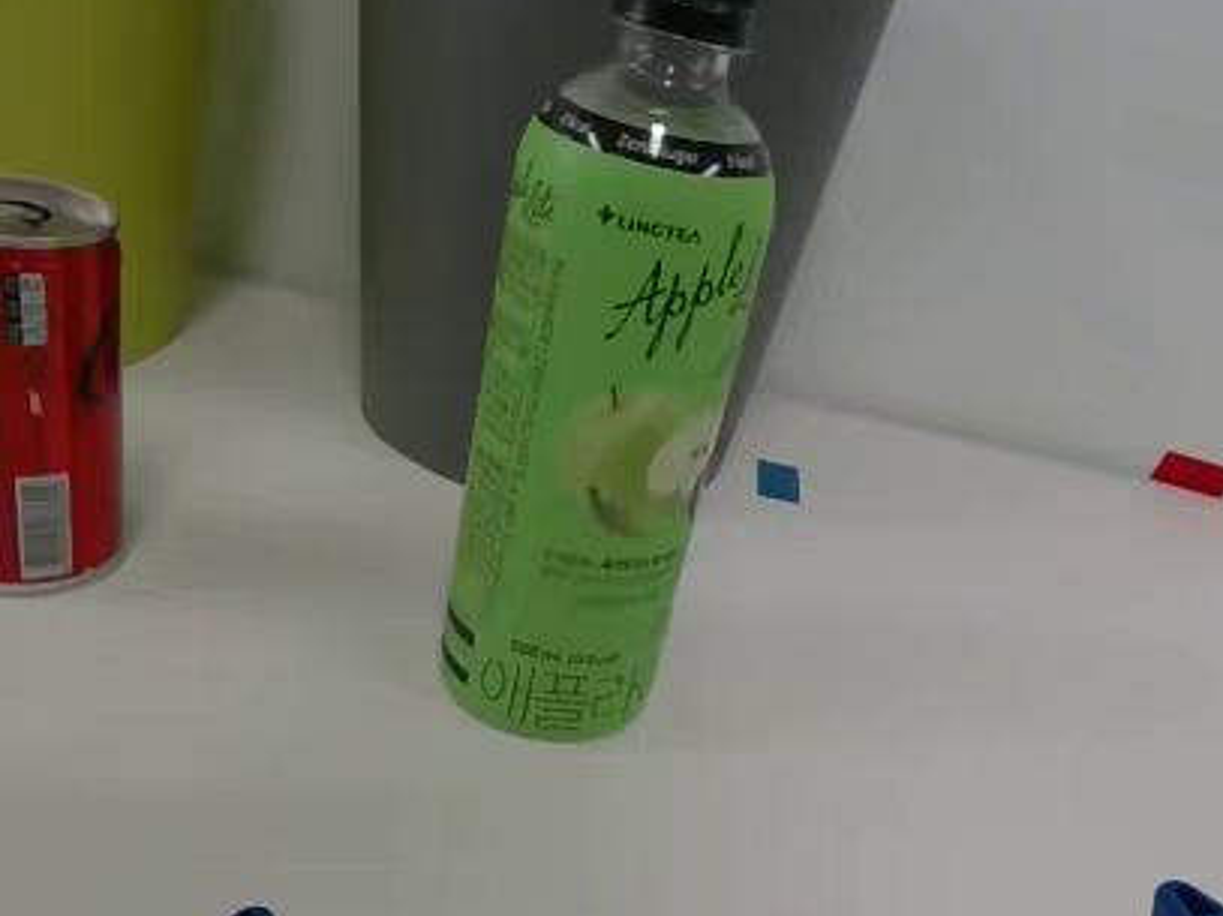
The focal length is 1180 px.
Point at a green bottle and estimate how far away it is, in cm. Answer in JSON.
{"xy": [632, 247], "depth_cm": 25.9}
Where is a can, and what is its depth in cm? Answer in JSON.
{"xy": [61, 503], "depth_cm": 32.4}
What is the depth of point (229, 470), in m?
0.42
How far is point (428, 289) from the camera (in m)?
0.42
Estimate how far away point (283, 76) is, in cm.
52.8
